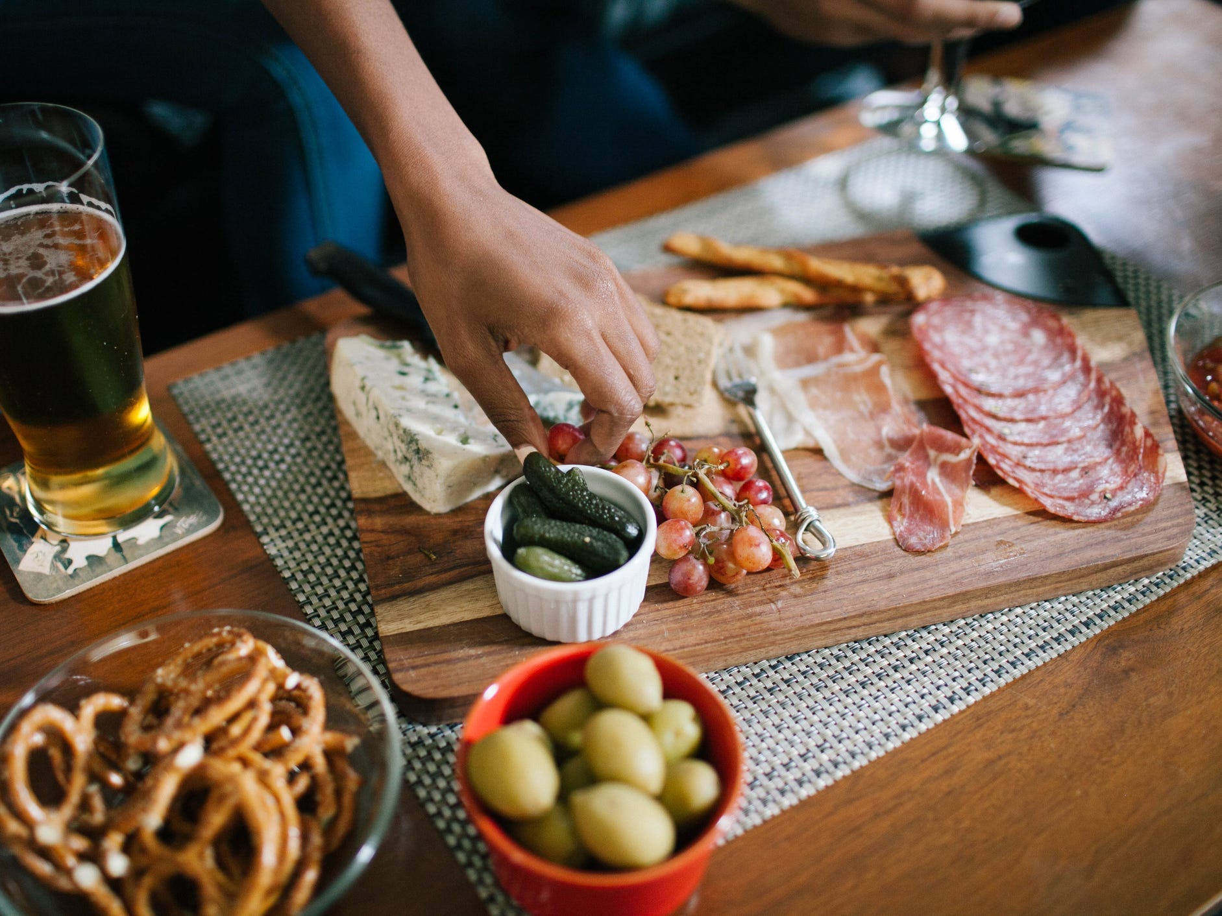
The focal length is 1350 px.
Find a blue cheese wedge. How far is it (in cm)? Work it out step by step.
Pixel: (419, 423)
Edge pixels: (336, 342), (492, 489)
Size in the image = sqrt((492 - 336)^2 + (489 - 342)^2) = 214 px
Real size: about 10.8 cm
Depth = focal length * real size / size in the image = 1350 * 10.8 / 214 = 68.1 cm
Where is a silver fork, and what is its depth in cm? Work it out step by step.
Pixel: (745, 395)
Edge pixels: (723, 348), (826, 558)
Size in the image = sqrt((826 - 723)^2 + (558 - 348)^2) = 234 px
Real size: about 12.6 cm
Depth = focal length * real size / size in the image = 1350 * 12.6 / 234 = 72.7 cm
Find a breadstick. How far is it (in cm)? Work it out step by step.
Pixel: (809, 266)
Edge pixels: (662, 244), (943, 286)
Size in the image = sqrt((943 - 662)^2 + (286 - 244)^2) = 284 px
Real size: about 16.8 cm
Depth = focal length * real size / size in the image = 1350 * 16.8 / 284 = 79.9 cm
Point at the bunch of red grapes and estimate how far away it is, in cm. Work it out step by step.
Pixel: (699, 508)
Edge pixels: (557, 423), (797, 574)
Size in the image = sqrt((797 - 557)^2 + (574 - 423)^2) = 284 px
Real size: about 13.5 cm
Depth = focal length * real size / size in the image = 1350 * 13.5 / 284 = 64.2 cm
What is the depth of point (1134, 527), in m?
0.66
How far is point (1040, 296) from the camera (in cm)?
79.6
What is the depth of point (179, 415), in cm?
73.8
